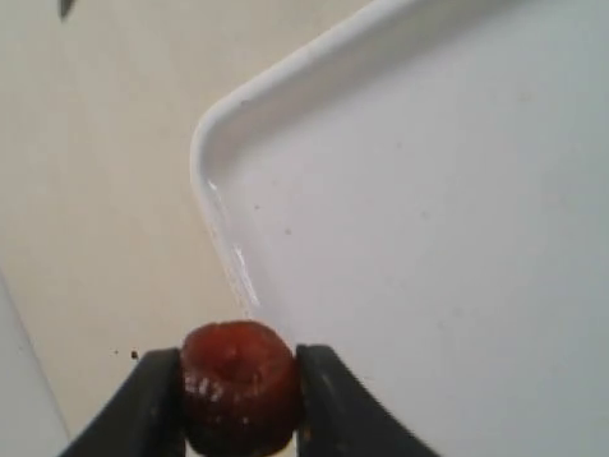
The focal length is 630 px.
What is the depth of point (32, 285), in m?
0.388
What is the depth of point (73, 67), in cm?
30.5
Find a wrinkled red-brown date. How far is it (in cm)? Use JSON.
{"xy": [240, 370], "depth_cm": 10.5}
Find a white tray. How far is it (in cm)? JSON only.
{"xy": [419, 188], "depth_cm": 19.8}
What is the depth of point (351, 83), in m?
0.204
